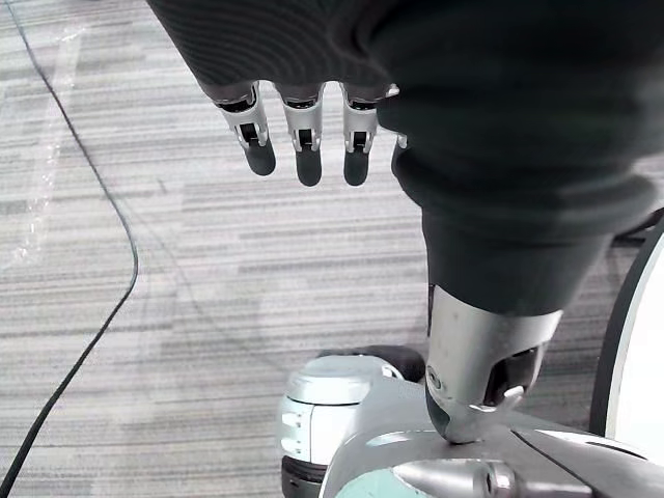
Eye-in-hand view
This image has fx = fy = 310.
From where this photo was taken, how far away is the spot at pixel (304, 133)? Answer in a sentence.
Measured from the camera, the spot at pixel (304, 133) is 0.166 meters away.

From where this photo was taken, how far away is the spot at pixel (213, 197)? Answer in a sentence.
Measured from the camera, the spot at pixel (213, 197) is 0.660 meters away.

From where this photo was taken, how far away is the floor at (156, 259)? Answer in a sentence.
Measured from the camera, the floor at (156, 259) is 0.623 meters away.

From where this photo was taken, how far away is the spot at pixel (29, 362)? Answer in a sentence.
Measured from the camera, the spot at pixel (29, 362) is 0.574 meters away.

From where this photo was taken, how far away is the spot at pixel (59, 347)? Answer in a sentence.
Measured from the camera, the spot at pixel (59, 347) is 0.580 meters away.

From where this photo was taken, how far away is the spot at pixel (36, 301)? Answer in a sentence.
Measured from the camera, the spot at pixel (36, 301) is 0.603 meters away.

